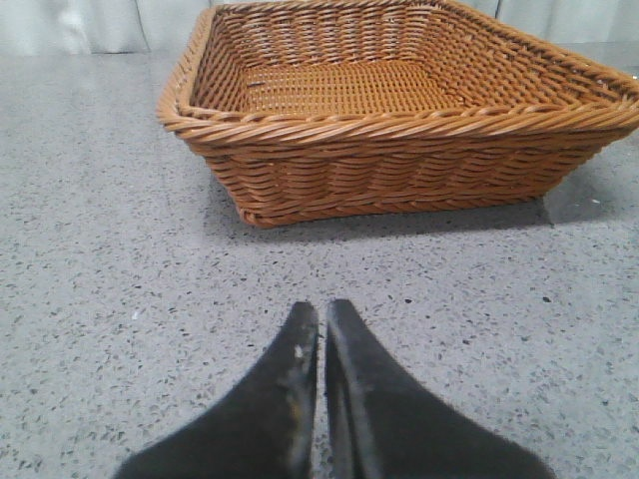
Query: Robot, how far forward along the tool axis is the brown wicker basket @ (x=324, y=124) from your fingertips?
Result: 0.109m
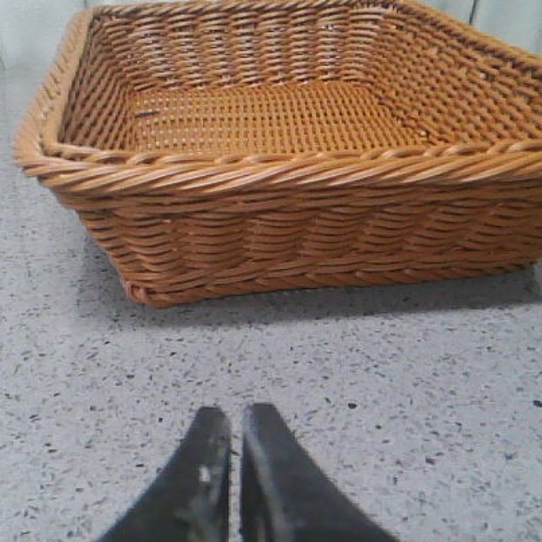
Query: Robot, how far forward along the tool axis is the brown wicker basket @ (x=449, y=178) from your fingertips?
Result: 0.112m
